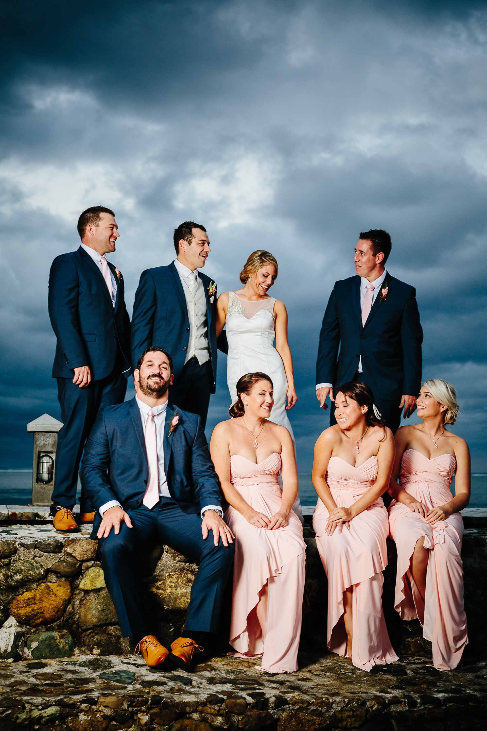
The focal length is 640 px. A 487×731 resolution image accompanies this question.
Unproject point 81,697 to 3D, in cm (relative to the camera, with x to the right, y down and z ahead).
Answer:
(-78, 160, 309)

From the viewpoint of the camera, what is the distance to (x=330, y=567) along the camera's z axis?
3.85 m

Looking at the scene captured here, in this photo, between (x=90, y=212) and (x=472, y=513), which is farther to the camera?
(x=472, y=513)

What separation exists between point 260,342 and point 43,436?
3184 millimetres

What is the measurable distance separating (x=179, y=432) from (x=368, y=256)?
1979 mm

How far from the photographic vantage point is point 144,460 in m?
3.89

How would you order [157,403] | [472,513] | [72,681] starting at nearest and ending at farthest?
[72,681], [157,403], [472,513]

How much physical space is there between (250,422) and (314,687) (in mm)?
1609

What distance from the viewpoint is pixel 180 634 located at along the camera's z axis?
12.7 feet

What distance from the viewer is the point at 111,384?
4.56 metres

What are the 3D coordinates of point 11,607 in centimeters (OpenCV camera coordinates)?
(-137, 143, 379)

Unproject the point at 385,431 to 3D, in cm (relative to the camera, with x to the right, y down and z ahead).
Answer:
(94, 44, 422)

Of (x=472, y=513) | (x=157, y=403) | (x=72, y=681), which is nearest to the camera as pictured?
(x=72, y=681)

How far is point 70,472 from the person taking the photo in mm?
4332

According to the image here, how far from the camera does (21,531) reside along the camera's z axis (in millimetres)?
4219

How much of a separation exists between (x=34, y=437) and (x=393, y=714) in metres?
4.88

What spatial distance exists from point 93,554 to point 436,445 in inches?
93.3

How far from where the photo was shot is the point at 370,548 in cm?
382

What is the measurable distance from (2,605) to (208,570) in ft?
4.28

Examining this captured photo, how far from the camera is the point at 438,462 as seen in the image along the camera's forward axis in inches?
171

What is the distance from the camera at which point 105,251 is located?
15.3 feet

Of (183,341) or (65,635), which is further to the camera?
(183,341)

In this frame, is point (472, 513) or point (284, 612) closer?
point (284, 612)
